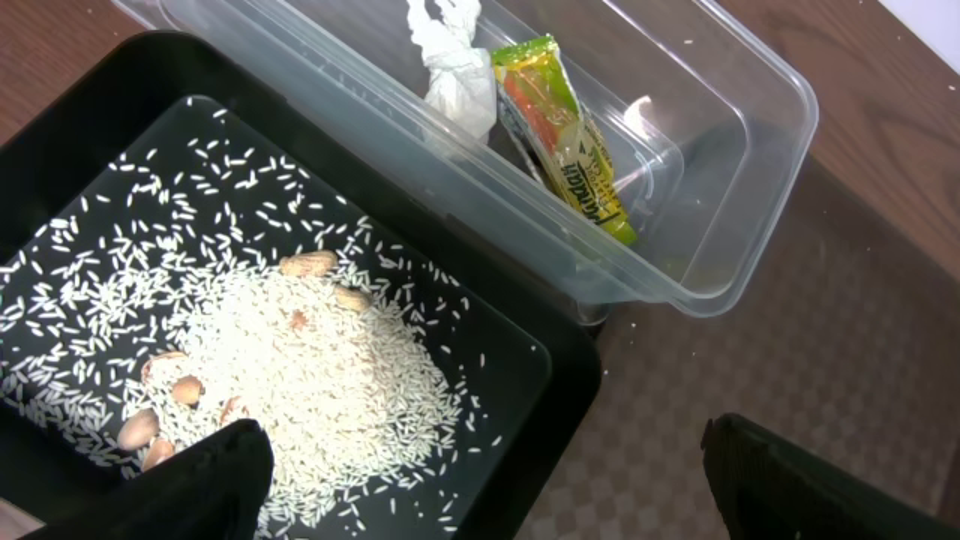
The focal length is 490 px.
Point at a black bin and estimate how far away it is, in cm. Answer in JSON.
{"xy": [570, 374], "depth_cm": 26.8}
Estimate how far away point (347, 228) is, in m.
0.260
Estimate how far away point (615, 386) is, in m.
0.286
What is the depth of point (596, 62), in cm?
29.1
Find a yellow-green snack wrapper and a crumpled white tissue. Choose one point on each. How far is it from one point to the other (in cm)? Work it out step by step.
Yellow-green snack wrapper: pixel (563, 135), depth ≈ 27.8 cm
Crumpled white tissue: pixel (449, 68), depth ≈ 25.4 cm
Difference in the image plane ≈ 7.0 cm
Depth difference = 27.8 - 25.4 = 2.4 cm
Distance = √(difference in the image plane² + depth difference²) = √(7.0² + 2.4²) = 7.4 cm
